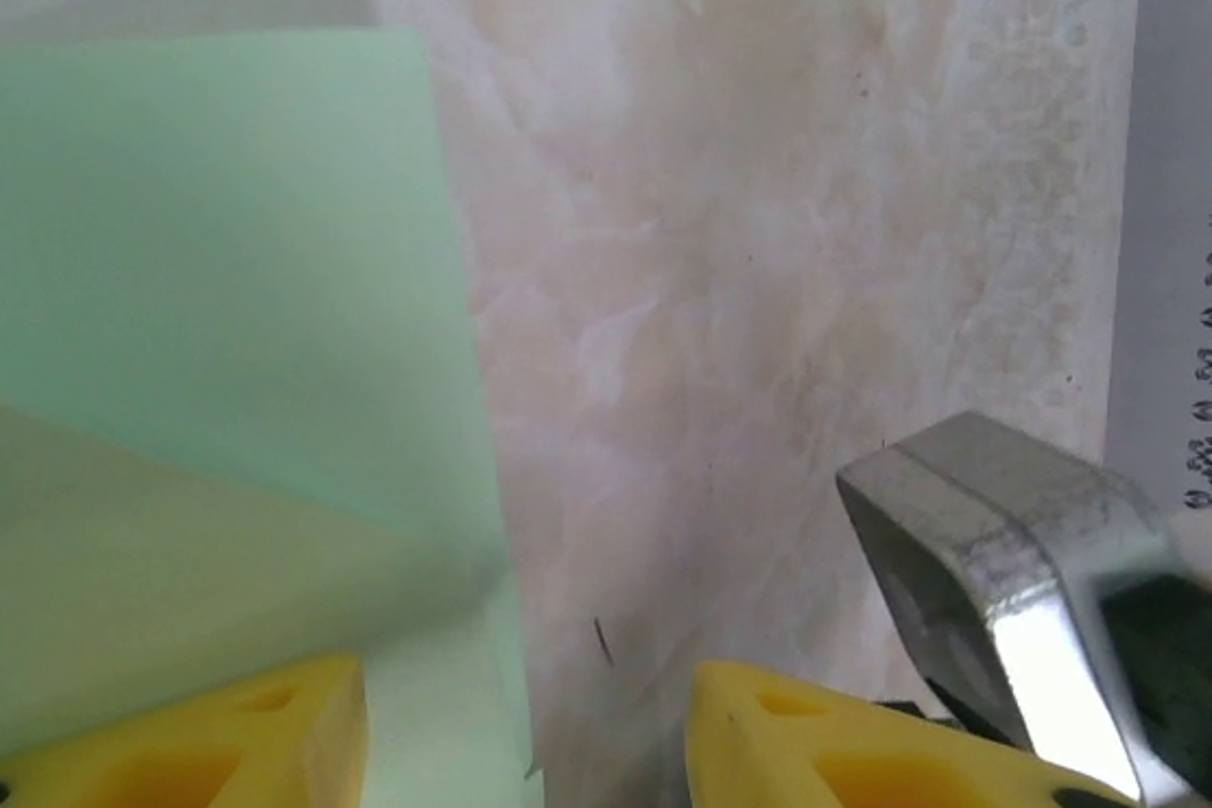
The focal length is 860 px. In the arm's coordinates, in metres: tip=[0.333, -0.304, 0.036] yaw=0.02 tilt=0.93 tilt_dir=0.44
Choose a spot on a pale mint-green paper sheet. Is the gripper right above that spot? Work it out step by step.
Pale mint-green paper sheet: pixel (177, 247)
Where the gripper would land: (423, 657)
Gap right in the picture ≈ -0.029 m
Gap up in the picture ≈ 0.049 m
Picture right, in the arm's axes = (cos(yaw), sin(yaw)) = (cos(0.02), sin(0.02)) = (1.000, 0.020)
Picture up, in the arm's axes = (-sin(yaw), cos(yaw)) = (-0.020, 1.000)
Move = gap right × picture right + gap up × picture up = -0.029 × (1.000, 0.020) + 0.049 × (-0.020, 1.000) = (-0.030, 0.048) m
Goal = tip + move = (0.333, -0.304) + (-0.030, 0.048) = (0.303, -0.256) m
Length of the move = √((-0.030)² + 0.048²) = 0.057 m
Lined up (within 0.02 m)? 0.057 ≥ 0.02, so no
